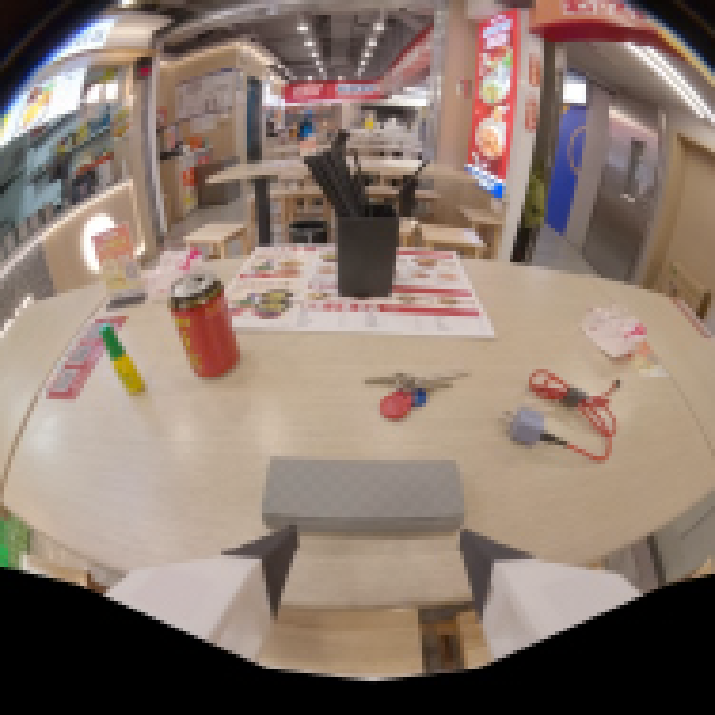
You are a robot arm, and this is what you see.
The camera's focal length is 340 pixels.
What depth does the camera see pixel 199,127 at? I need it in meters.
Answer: I'd say 3.54 meters.
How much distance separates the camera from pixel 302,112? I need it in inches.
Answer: It's 169 inches away.
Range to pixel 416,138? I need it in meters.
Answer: Approximately 4.36 meters.
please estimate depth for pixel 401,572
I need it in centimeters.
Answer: The depth is 21 centimeters.
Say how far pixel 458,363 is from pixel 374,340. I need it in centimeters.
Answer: I get 11 centimeters.
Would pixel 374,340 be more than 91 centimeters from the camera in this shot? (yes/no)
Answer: no
